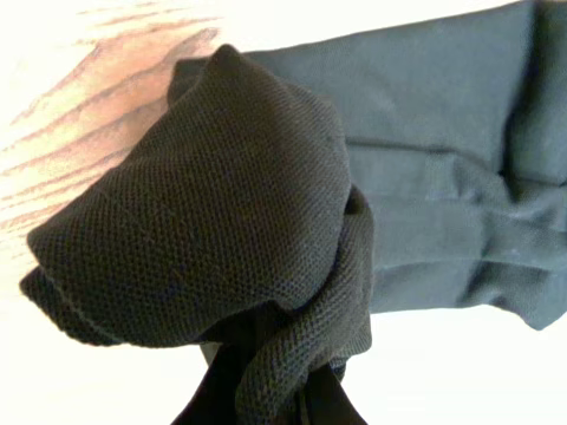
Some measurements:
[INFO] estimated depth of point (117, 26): 169 millimeters.
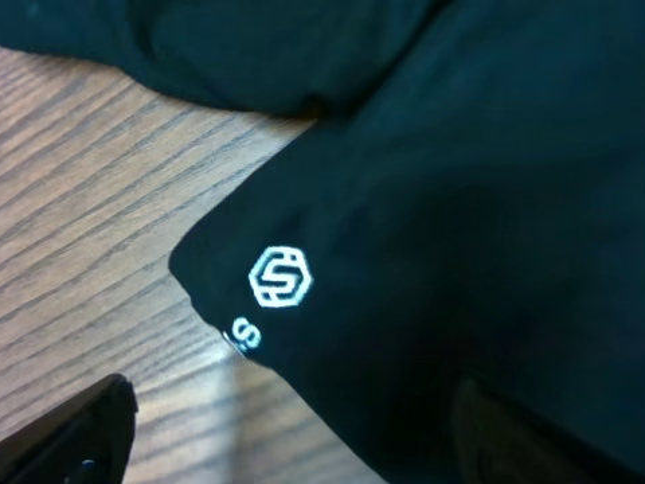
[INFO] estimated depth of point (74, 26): 152 millimeters.
